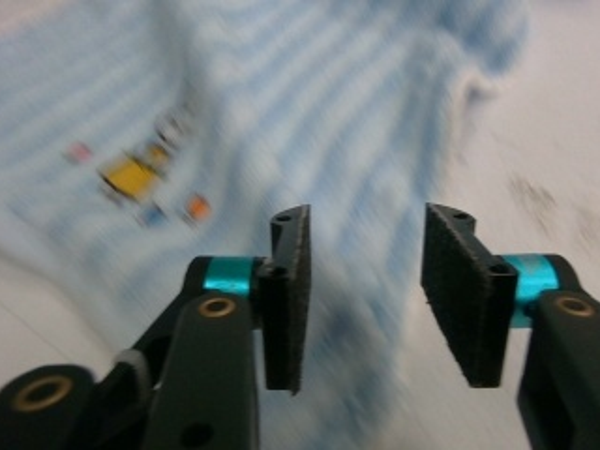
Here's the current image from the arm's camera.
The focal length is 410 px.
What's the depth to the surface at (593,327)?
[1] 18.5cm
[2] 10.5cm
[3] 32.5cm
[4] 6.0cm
[4]
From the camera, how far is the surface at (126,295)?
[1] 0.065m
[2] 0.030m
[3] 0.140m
[3]
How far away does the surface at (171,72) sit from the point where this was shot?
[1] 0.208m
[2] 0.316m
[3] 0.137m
[1]
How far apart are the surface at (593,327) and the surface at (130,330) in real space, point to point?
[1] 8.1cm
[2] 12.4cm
[2]
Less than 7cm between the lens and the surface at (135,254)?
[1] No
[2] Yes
[1]
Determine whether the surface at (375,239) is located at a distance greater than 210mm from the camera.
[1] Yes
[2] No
[2]
